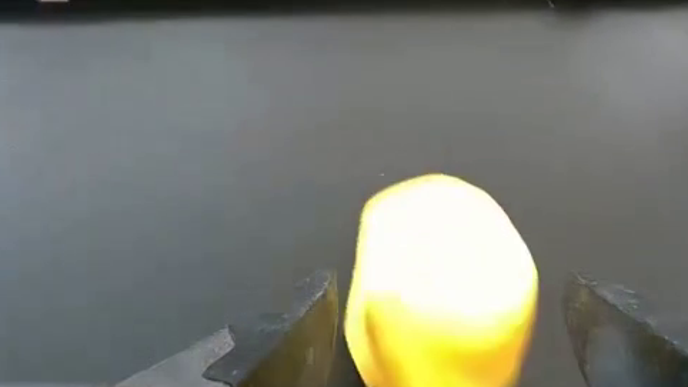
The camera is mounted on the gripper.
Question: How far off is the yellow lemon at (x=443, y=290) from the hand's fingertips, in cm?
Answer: 0.4 centimetres away.

